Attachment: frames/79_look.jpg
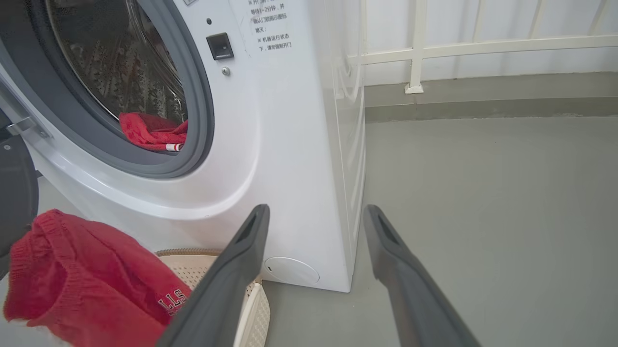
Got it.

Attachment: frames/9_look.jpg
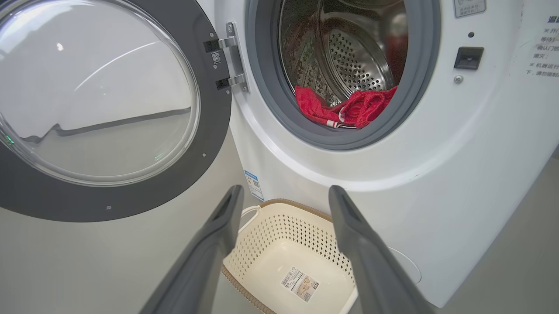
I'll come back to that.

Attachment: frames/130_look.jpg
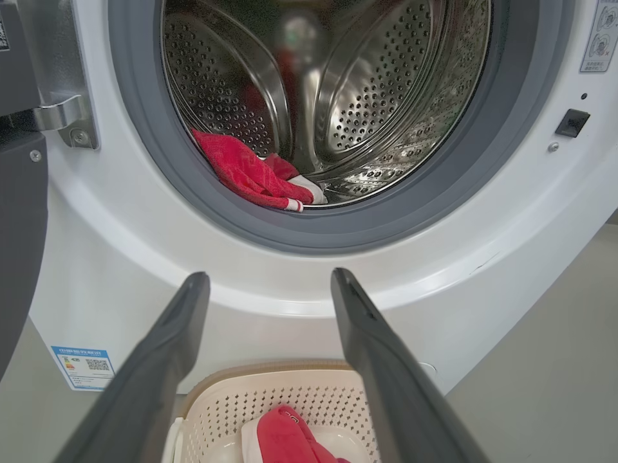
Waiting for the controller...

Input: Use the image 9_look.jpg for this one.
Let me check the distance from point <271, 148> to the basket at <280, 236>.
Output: approx. 0.233 metres
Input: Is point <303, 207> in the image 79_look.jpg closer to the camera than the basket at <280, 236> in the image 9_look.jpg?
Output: yes
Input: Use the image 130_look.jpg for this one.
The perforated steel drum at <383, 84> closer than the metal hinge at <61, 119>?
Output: no
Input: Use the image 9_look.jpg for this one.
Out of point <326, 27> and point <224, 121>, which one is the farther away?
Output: point <326, 27>
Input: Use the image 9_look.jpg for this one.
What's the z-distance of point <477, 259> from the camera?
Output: approx. 0.272 metres
